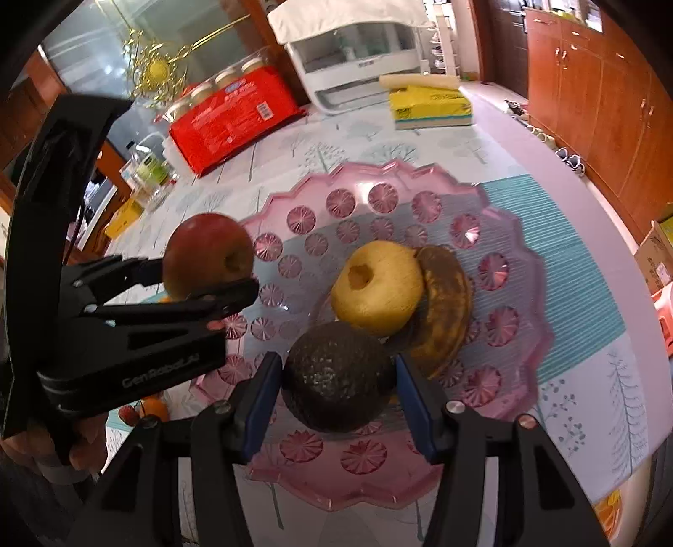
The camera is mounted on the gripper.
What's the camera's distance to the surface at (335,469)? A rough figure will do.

5 in

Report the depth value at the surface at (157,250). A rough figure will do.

17 in

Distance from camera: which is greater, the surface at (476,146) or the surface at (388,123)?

the surface at (388,123)

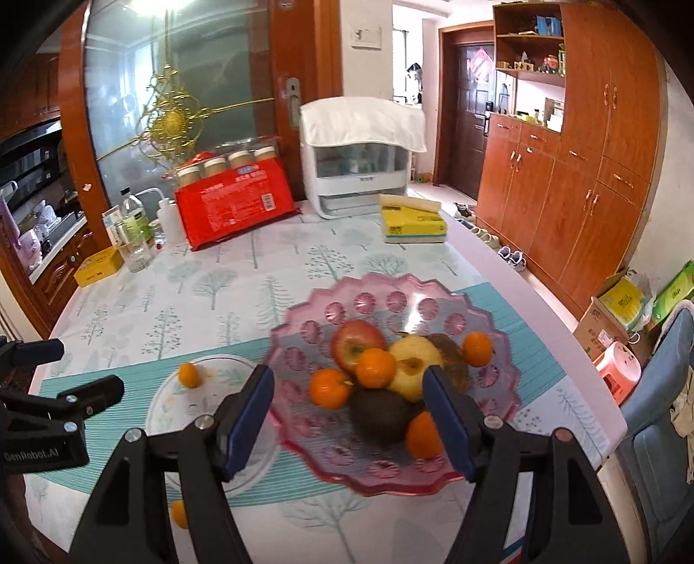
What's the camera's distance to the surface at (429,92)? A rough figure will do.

95 in

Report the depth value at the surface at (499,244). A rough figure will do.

76 in

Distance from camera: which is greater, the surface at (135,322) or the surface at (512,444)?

the surface at (135,322)

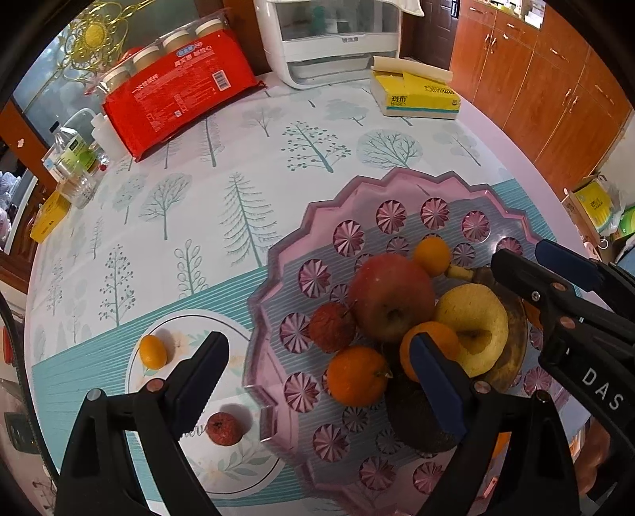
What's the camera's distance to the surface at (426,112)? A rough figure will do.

12 in

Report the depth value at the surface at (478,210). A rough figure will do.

7 in

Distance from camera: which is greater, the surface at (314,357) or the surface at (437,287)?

the surface at (437,287)

